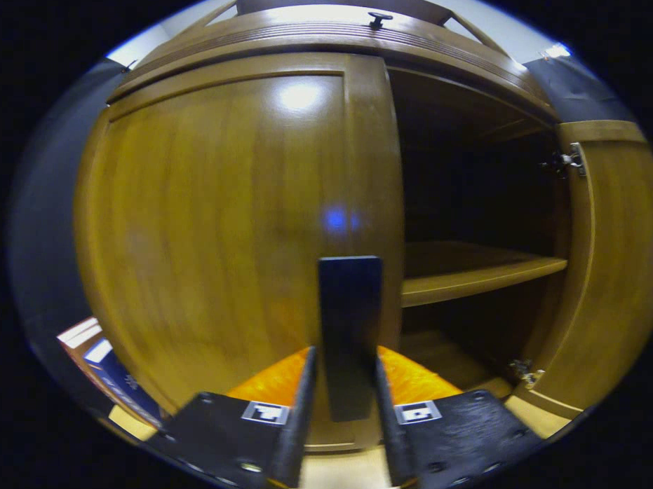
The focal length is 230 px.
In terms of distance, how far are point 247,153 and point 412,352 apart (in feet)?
1.67

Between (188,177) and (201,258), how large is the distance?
0.06 metres

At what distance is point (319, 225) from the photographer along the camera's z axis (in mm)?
122

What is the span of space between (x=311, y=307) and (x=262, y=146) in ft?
0.36

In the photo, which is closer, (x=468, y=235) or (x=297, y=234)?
(x=297, y=234)

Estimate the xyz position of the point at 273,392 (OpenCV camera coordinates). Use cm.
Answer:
(-2.6, 7.4, 7.7)

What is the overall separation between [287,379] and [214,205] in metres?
0.12

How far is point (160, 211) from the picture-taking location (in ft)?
0.38

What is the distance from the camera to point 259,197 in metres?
0.12

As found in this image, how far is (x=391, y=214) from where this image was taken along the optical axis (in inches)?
4.85

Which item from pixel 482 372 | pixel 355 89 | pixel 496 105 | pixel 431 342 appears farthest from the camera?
pixel 431 342

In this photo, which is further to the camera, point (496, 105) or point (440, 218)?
point (440, 218)

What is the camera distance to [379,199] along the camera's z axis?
0.400 feet

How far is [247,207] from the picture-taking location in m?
0.12

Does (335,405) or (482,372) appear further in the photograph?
(482,372)

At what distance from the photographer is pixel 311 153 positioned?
0.12 meters

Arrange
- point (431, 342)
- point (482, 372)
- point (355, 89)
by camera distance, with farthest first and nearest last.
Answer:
point (431, 342) > point (482, 372) > point (355, 89)

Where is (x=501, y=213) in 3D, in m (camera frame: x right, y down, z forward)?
(0.300, -0.065, 0.297)

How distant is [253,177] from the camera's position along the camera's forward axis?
0.12m

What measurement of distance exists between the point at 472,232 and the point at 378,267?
390 millimetres

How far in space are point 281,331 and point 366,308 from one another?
58 millimetres

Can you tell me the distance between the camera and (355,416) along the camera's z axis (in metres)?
0.12

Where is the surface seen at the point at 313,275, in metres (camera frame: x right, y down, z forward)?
(-0.007, 0.020, 0.124)
